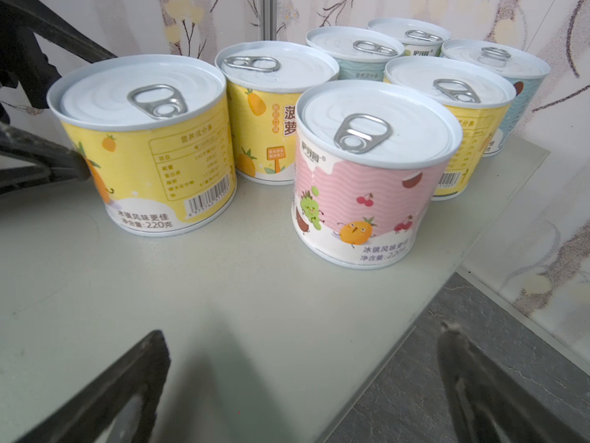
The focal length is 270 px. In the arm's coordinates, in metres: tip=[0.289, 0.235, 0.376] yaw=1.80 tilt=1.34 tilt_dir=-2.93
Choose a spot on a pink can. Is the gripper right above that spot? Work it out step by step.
Pink can: pixel (379, 137)
Going straight down, the gripper lands at: (296, 369)
Error right in the image: about 0.030 m
Error up in the image: about 0.064 m
Image right, in the arm's axes = (cos(yaw), sin(yaw)) = (cos(1.80), sin(1.80)) = (-0.227, 0.974)
Image up, in the arm's axes = (-sin(yaw), cos(yaw)) = (-0.974, -0.227)
Move = error right * image right + error up * image up = 0.030 * (-0.227, 0.974) + 0.064 * (-0.974, -0.227) = (-0.069, 0.015) m
Target = tip + move = (0.289, 0.235) + (-0.069, 0.015) = (0.220, 0.250) m
Distance to move = sqrt((-0.069)^2 + 0.015^2) = 0.071 m
Lined up (within 0.02 m)? 0.071 >= 0.02, so no
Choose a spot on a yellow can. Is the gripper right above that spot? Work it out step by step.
Yellow can: pixel (140, 110)
Going straight down, the gripper lands at: (296, 369)
Error right in the image: about -0.074 m
Error up in the image: about 0.075 m
Image right, in the arm's axes = (cos(yaw), sin(yaw)) = (cos(1.80), sin(1.80)) = (-0.227, 0.974)
Image up, in the arm's axes = (-sin(yaw), cos(yaw)) = (-0.974, -0.227)
Move = error right * image right + error up * image up = -0.074 * (-0.227, 0.974) + 0.075 * (-0.974, -0.227) = (-0.056, -0.089) m
Target = tip + move = (0.289, 0.235) + (-0.056, -0.089) = (0.233, 0.146) m
Distance to move = sqrt((-0.056)^2 + (-0.089)^2) = 0.105 m
Lined up (within 0.02 m)? 0.105 >= 0.02, so no
